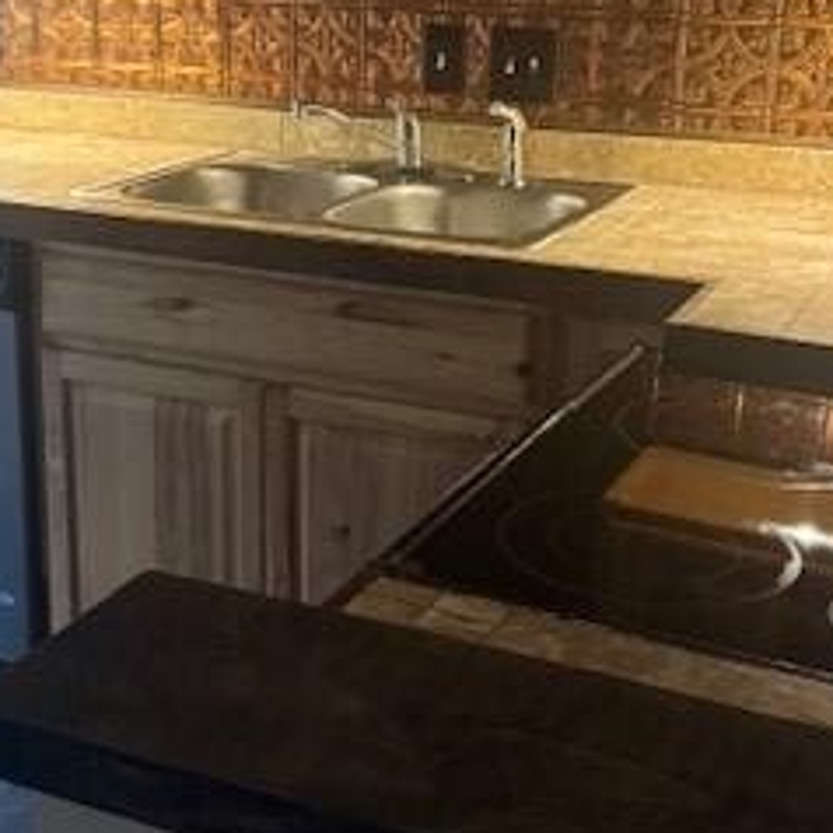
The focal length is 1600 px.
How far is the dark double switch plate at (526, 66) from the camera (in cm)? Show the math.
Edge pixels: (522, 24), (522, 108)
True size ≈ 14.8 cm
Size in the image = 108 − 24 = 84 px
Distance = focal length × true size ÷ size in the image = 1600 × 14.8 ÷ 84 = 281.9 cm
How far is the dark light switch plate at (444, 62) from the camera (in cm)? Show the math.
Edge pixels: (444, 18), (444, 97)
True size ≈ 14.1 cm
Size in the image = 97 − 18 = 79 px
Distance = focal length × true size ÷ size in the image = 1600 × 14.1 ÷ 79 = 285.6 cm
